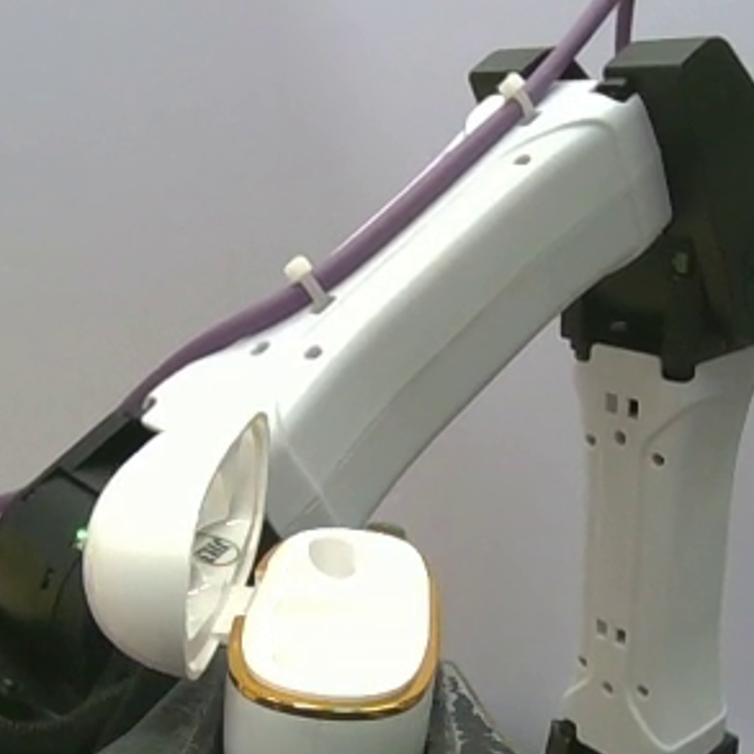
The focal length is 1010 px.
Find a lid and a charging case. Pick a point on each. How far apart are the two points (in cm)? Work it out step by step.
Lid: pixel (173, 533), depth ≈ 11.0 cm
Charging case: pixel (328, 624), depth ≈ 11.4 cm
Gap in the image plane ≈ 2.0 cm
Depth gap = 11.4 - 11.0 = 0.4 cm
Straight-line distance = √(gap in the image plane² + depth gap²) = √(2.0² + 0.4²) = 2.0 cm
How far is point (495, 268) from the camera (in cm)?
30.2
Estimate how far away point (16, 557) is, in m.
0.264
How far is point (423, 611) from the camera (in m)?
0.119
